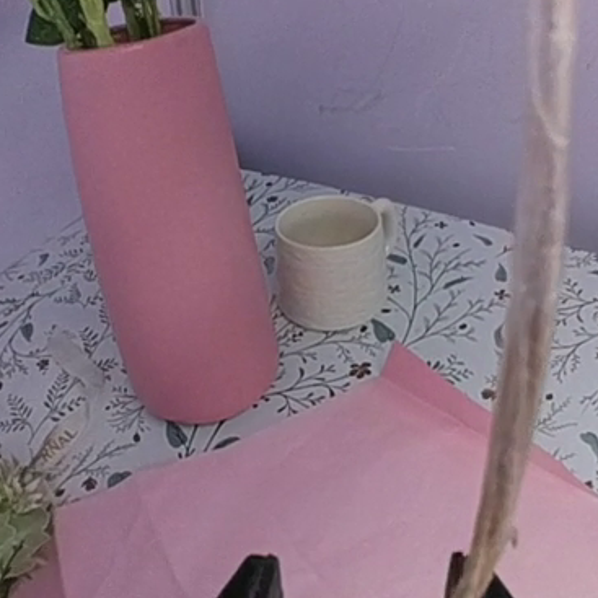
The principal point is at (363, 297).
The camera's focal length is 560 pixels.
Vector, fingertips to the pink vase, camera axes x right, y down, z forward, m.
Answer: (-0.112, -0.147, 0.168)
